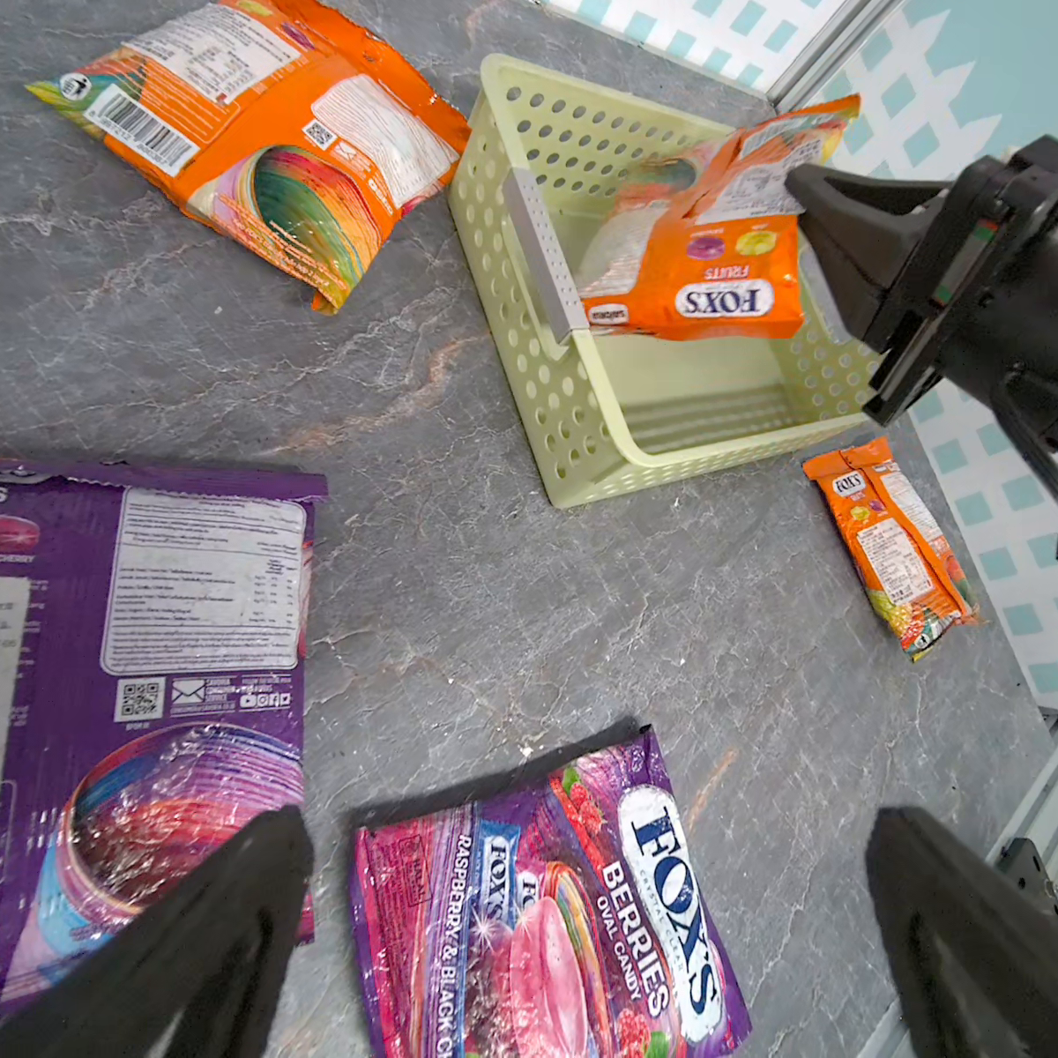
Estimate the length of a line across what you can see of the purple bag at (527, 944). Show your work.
True span ≈ 14.6 cm
Opposite edges: (365, 999), (701, 887)
Span in pixels = √((701 - 365)² + (999 - 887)²) = 354 px
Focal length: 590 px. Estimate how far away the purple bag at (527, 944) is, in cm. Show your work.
Distance from the camera = focal length · true span / span in pixels = 590 · 14.6 / 354 = 24.3 cm
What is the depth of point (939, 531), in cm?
51.5
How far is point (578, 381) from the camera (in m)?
0.268
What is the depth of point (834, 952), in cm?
33.7
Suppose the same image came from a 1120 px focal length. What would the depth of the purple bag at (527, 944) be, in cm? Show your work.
Distance from the camera = focal length · true span / span in pixels = 1120 · 14.6 / 354 = 46.2 cm
